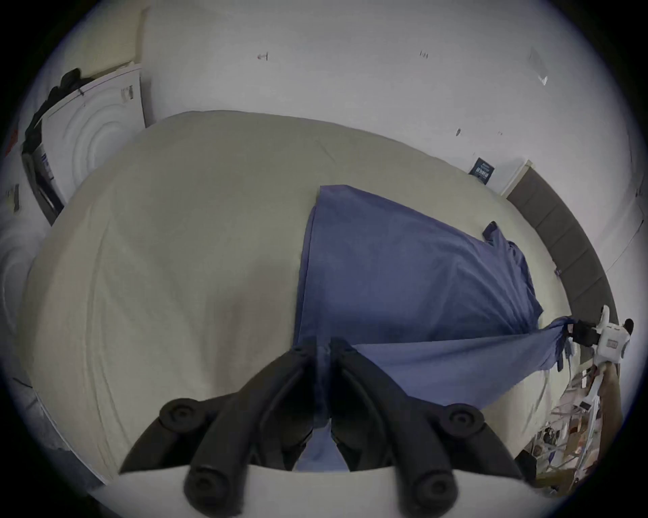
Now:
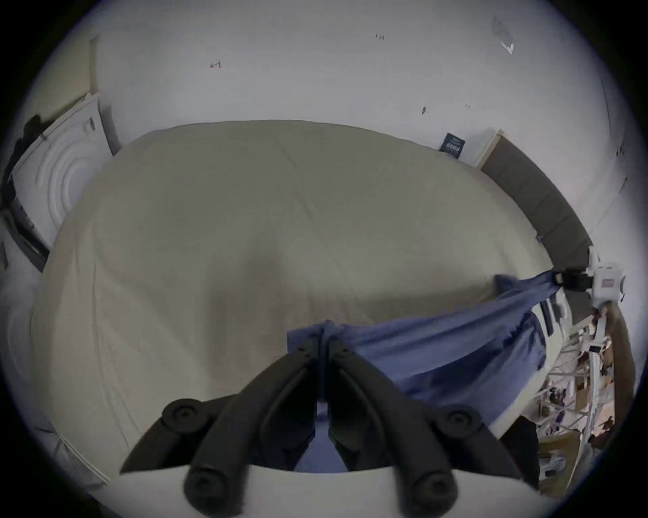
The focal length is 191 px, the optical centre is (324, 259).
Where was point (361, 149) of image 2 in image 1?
[394, 161]
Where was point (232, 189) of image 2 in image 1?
[260, 178]
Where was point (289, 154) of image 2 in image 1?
[322, 154]
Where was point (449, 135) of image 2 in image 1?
[479, 159]
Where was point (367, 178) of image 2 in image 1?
[399, 190]
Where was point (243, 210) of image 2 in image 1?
[269, 202]
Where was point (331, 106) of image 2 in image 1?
[368, 114]
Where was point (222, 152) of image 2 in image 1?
[254, 141]
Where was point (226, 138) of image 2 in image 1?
[260, 129]
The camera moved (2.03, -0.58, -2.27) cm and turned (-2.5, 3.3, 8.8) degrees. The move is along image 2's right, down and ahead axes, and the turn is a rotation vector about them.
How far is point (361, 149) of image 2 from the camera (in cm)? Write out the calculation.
In image 1: (394, 161)
Lens distortion: too large to triangulate
Depth by eye ≈ 56.1 cm
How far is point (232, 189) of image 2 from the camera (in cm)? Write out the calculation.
In image 1: (260, 178)
Lens distortion: too large to triangulate
Depth by eye ≈ 34.0 cm
